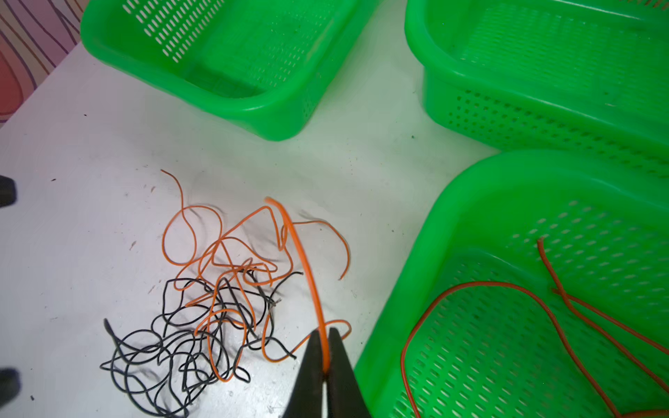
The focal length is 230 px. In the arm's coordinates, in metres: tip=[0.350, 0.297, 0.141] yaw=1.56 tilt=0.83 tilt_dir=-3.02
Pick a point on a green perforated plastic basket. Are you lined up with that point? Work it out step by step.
Green perforated plastic basket: at (249, 58)
Spot straight below the gripper: (339, 318)
Offset right in the image ≈ -0.109 m
Offset up in the image ≈ 0.301 m
Image right, in the arm's axes = (cos(yaw), sin(yaw)) = (cos(1.56), sin(1.56)) = (0.011, 1.000)
Image up, in the arm's axes = (-sin(yaw), cos(yaw)) = (-1.000, 0.011)
Move = offset right × image right + offset up × image up = -0.109 × (0.011, 1.000) + 0.301 × (-1.000, 0.011) = (-0.302, -0.106) m
New position = tip + move = (0.350, 0.297) + (-0.302, -0.106) = (0.048, 0.191) m
Length of the move = √((-0.302)² + (-0.106)²) = 0.320 m
Lined up (within 0.02 m)? 0.320 ≥ 0.02, so no
